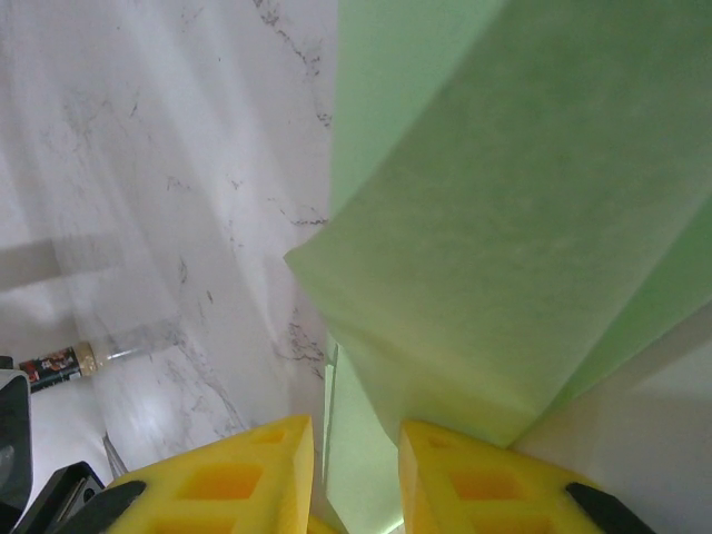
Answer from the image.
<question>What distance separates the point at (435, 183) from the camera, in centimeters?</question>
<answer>I'd estimate 6.7 cm.</answer>
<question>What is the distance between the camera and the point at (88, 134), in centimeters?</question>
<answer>Approximately 25.7 cm.</answer>
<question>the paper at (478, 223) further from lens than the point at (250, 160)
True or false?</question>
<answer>False</answer>
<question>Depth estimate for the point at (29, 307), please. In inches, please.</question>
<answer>About 23.0 in from the camera.</answer>
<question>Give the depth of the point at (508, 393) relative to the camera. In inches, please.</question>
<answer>I'd say 2.7 in.</answer>
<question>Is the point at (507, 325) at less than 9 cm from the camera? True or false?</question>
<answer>True</answer>
